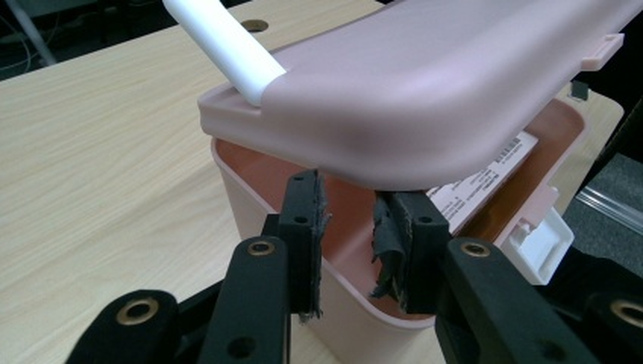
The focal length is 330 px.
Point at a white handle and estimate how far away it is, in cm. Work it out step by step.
Location: (241, 58)
Opposite edges: (209, 56), (241, 26)
Span in the image = √((241 − 209)² + (56 − 26)²) = 44 px
Real span ≈ 1.9 cm
Distance = focal length × real span / span in the image = 330 × 1.9 / 44 = 14.2 cm
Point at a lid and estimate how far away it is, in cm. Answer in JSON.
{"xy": [407, 93], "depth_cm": 8.5}
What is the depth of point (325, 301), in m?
0.174
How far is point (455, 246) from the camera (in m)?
0.072
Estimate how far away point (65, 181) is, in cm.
32.5
